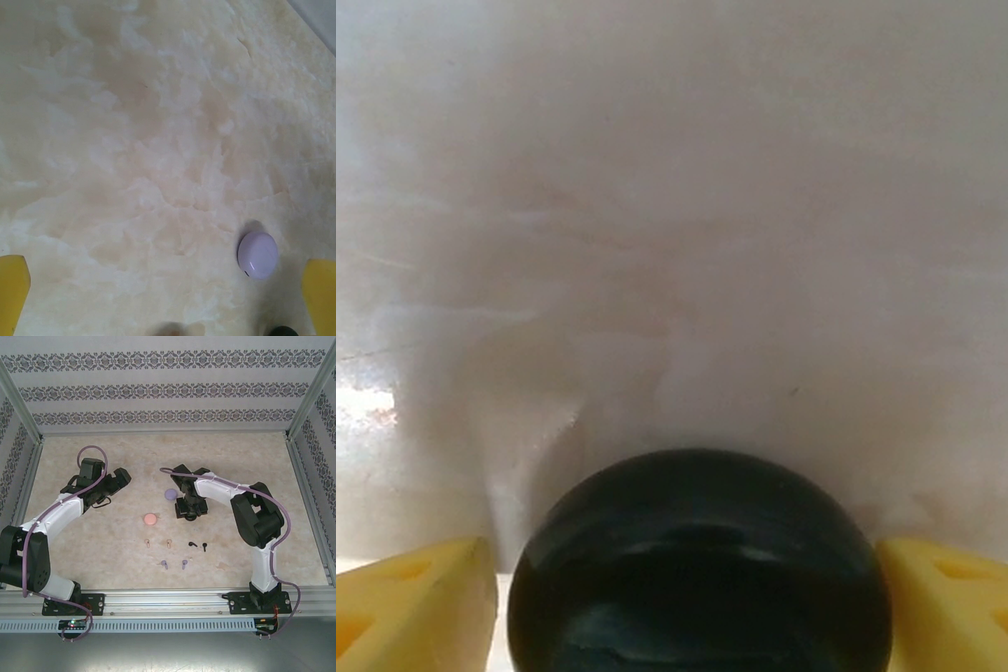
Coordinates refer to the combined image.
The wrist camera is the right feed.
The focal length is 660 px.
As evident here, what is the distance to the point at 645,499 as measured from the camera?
0.075m

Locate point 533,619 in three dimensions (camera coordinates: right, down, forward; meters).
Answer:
(-0.016, 0.034, 0.078)

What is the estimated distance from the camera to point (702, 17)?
68 mm

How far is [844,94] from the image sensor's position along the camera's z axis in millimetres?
71

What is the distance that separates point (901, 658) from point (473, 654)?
5.6 centimetres

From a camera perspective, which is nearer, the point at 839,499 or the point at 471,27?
the point at 471,27

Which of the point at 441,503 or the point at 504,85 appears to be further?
the point at 441,503

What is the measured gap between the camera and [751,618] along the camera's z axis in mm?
73

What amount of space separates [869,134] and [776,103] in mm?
11

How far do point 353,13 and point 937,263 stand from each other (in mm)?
71

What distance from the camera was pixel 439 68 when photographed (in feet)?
0.231

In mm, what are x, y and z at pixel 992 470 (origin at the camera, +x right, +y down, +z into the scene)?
(44, 19, 90)

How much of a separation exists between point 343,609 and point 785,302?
61 mm

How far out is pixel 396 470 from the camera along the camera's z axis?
9.1 centimetres

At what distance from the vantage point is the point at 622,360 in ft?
0.276

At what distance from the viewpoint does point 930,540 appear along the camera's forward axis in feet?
0.311
